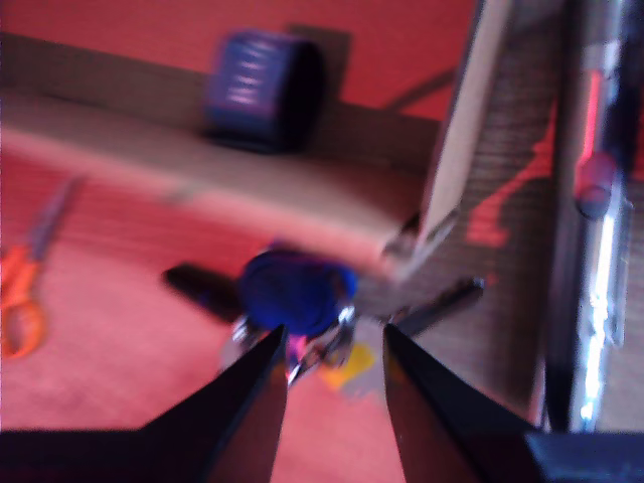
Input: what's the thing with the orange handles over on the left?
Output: a pair of scissors
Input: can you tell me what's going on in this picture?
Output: a blurry view past two dark gripper fingers shows a small pile of odds and ends on a red and grey surface, next to a cardboard edge, a dark blue roll-like object and a shiny metal tube.
Input: I need to know which of pixel (518, 410) and pixel (67, 332) is farther from the camera.
Output: Pixel (67, 332)
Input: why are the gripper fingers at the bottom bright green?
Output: they aren't green, they're black
Input: farther from camera: pixel (82, 49) than the spot near (294, 290)?
Output: Yes
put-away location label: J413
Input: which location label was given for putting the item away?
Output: the item should go to J413.
Input: Compute the depth of pixel (52, 310) in camera coordinates.
Output: 8.0 in
